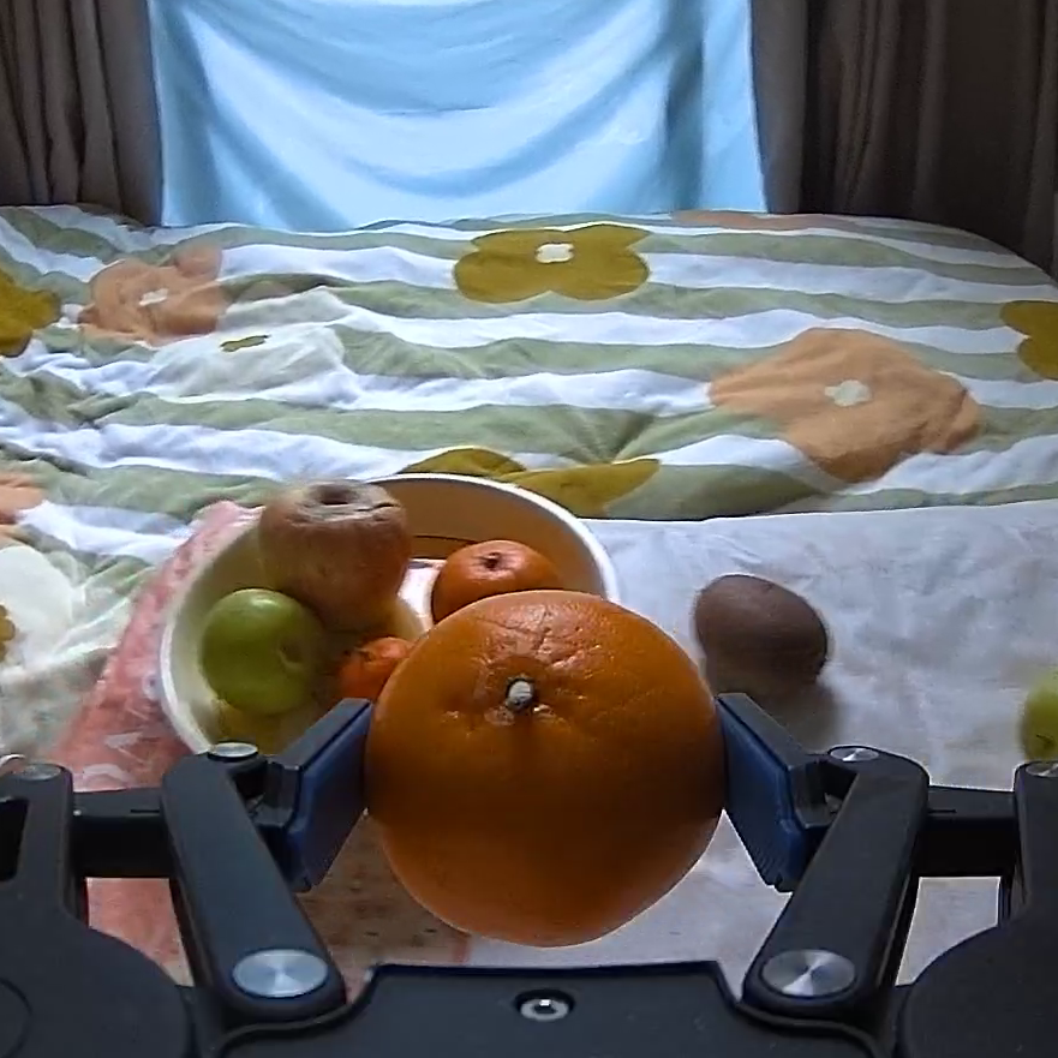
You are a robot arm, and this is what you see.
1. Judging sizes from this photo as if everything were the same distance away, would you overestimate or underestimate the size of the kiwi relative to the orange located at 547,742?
underestimate
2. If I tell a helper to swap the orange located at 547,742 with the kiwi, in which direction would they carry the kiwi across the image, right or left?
left
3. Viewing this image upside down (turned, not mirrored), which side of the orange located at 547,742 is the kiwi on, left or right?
left
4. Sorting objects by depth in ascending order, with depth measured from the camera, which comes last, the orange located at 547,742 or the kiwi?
the kiwi
